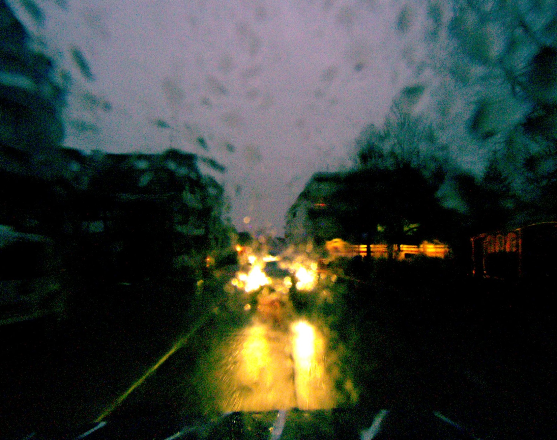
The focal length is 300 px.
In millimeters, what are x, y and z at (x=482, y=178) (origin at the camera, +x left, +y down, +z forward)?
(-13013, -2637, 19398)

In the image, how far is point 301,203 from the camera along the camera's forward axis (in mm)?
49528

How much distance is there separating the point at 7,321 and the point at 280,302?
6582 mm

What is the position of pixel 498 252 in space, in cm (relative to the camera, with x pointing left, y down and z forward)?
(-861, 127, 1150)

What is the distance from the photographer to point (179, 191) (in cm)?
2016

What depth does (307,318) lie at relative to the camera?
7368 millimetres

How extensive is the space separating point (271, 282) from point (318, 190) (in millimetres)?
36119

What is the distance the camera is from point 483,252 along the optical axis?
43.9 ft

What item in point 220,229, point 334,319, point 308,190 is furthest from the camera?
point 308,190

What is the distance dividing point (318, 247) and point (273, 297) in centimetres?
3579

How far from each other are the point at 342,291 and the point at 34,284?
10.0m

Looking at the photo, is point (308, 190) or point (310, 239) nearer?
point (310, 239)

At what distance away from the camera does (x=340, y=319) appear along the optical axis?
715cm

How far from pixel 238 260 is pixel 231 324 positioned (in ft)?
135

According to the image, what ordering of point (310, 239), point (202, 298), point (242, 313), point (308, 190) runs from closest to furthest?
point (242, 313), point (202, 298), point (310, 239), point (308, 190)

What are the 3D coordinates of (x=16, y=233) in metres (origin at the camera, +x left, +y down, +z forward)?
(7.71, 0.40, 8.99)

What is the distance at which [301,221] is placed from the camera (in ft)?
160

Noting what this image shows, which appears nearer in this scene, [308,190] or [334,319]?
[334,319]

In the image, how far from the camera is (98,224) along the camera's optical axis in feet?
64.7

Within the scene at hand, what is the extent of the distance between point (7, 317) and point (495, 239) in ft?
47.7

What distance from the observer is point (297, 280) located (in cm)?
945

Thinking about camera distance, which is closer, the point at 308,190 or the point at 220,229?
the point at 220,229

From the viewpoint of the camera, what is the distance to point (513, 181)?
18741 mm
